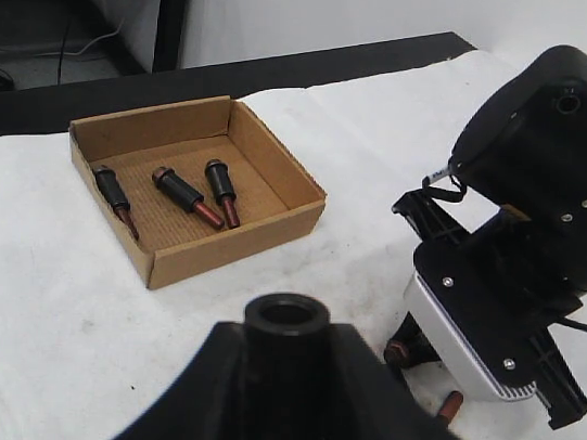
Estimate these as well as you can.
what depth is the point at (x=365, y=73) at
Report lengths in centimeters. 69.5 cm
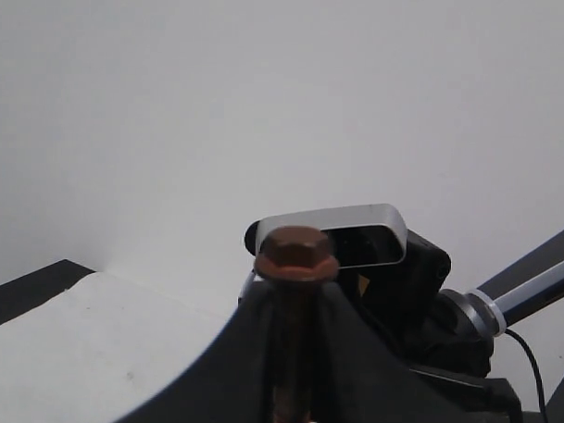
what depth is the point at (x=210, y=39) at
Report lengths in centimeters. 66.1 cm
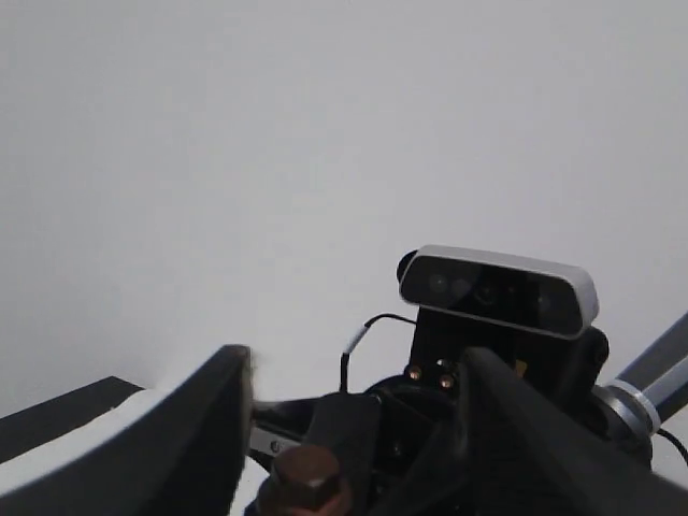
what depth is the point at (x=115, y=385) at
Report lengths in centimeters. 82.4 cm
